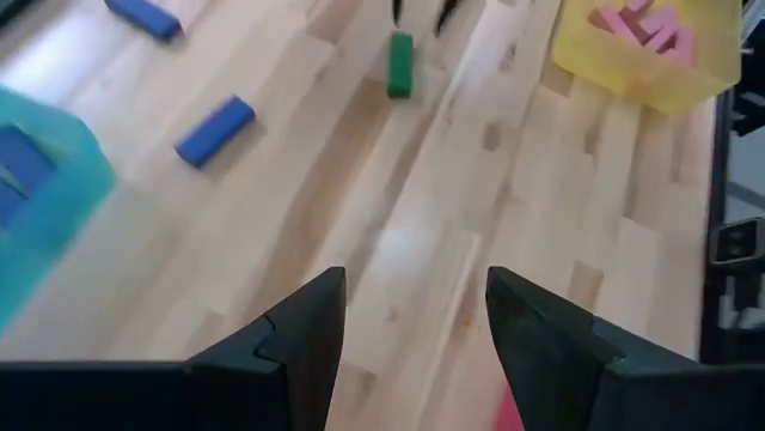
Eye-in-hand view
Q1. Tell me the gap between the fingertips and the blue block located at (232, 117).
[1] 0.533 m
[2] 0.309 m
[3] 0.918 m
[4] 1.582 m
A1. [2] 0.309 m

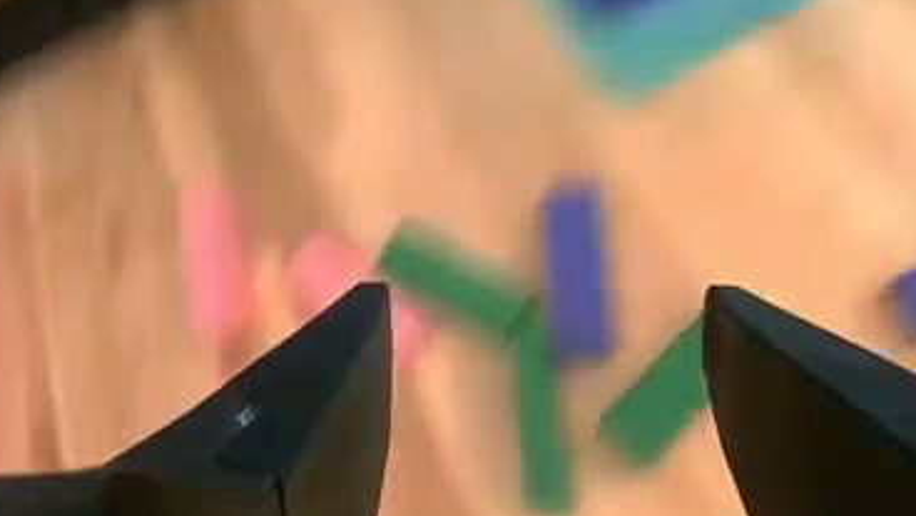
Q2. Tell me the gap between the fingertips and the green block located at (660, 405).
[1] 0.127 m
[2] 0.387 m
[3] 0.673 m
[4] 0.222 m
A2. [4] 0.222 m

